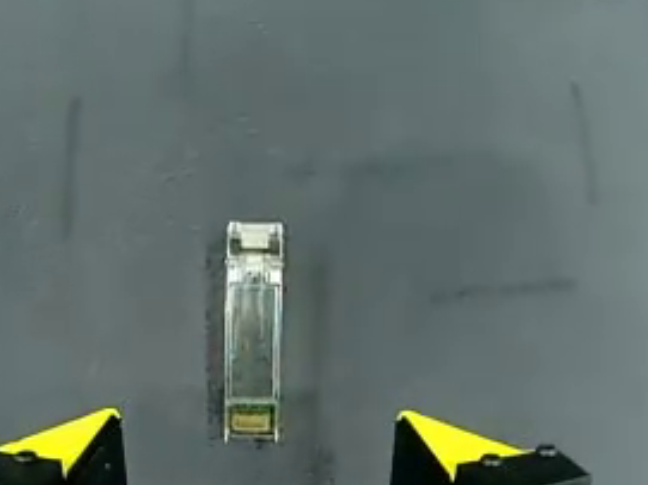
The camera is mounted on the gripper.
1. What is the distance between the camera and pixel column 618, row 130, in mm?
158 mm
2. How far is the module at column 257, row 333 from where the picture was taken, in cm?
12.9 cm
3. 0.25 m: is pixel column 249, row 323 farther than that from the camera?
No
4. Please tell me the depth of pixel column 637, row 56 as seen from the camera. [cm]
16.5 cm
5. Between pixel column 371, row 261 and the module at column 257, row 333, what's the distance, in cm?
3.7 cm
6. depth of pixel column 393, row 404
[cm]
13.5 cm
